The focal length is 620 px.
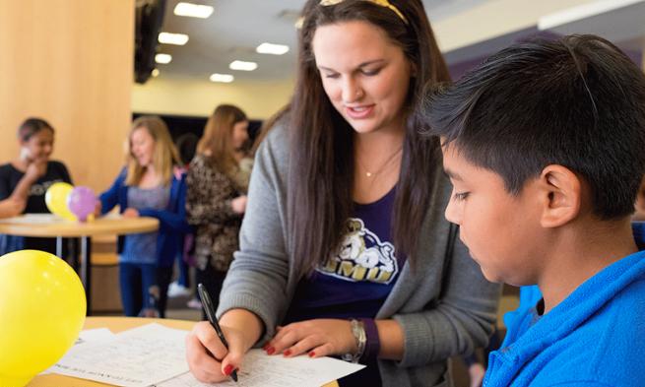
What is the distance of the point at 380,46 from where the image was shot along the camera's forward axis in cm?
117

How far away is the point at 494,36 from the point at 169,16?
149 inches

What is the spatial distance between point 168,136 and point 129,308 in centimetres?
106

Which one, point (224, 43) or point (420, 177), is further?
point (224, 43)

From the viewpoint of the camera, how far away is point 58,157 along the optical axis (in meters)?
4.75

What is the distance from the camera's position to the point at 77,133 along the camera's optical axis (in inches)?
189

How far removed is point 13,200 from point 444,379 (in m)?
2.74

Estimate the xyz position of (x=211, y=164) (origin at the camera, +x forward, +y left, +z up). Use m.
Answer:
(3.51, 0.63, 0.16)

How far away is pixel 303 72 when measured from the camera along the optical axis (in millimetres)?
1318

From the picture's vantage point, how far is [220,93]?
13.3 meters

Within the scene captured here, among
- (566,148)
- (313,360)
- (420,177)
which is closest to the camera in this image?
(566,148)

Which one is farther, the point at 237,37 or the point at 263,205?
the point at 237,37

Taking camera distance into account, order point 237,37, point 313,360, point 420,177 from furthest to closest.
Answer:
point 237,37, point 420,177, point 313,360

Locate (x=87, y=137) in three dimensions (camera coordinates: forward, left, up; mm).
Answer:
(4836, 1822, 435)

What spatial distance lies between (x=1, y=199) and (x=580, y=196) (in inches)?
141

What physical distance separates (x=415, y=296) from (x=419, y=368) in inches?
5.4

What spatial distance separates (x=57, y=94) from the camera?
4.79m

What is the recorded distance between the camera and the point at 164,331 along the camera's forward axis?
1115mm

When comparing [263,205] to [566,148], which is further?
[263,205]

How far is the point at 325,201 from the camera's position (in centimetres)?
124

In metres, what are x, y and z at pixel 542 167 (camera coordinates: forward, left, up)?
(0.66, -0.23, 0.03)

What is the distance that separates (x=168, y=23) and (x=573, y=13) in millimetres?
4576

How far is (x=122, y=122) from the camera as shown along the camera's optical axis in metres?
4.93
